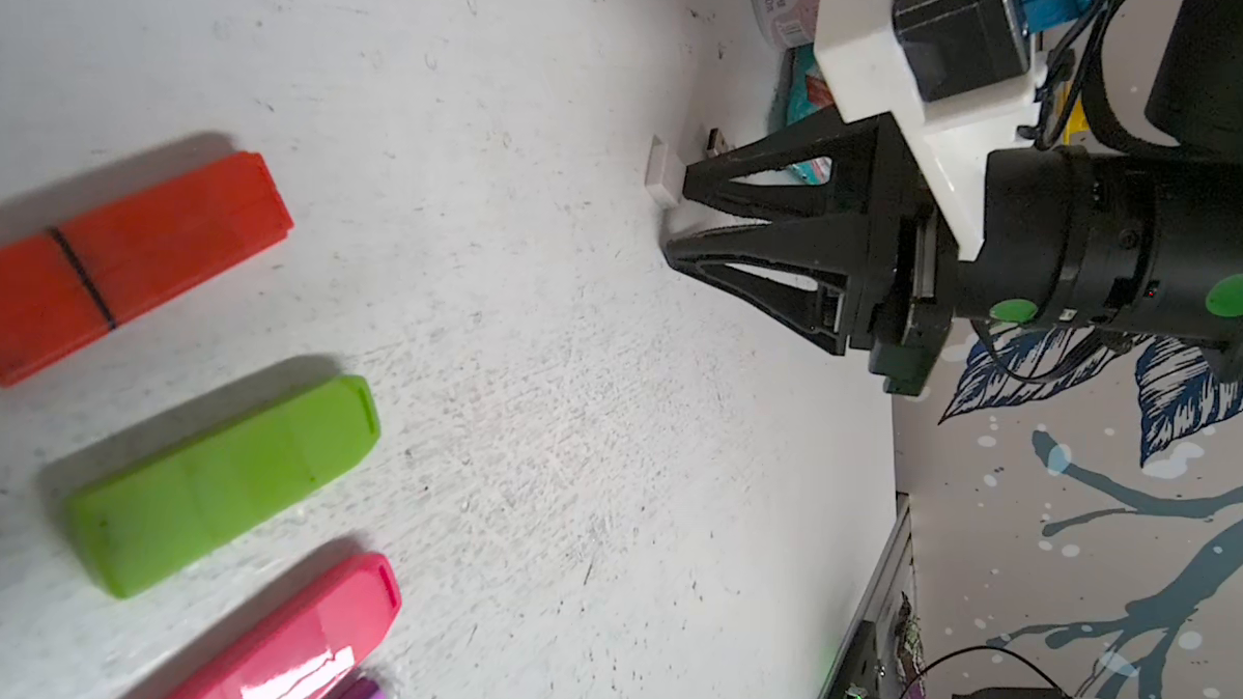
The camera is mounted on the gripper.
Input: Suppose someone pokes the boxy orange drive @ <108, 267> so it slides left in the picture; does it go toward the centre or away from the centre of the frame?
Output: away from the centre
Input: Suppose the image is mirrored top-to-bottom; is the glossy pink drive @ <262, 691> then positioned lower in it than the boxy orange drive @ <108, 267>?
Output: no
Input: Rotating the image by a half turn, which half holds the matt green drive @ <223, 486>, right or left?
Output: right
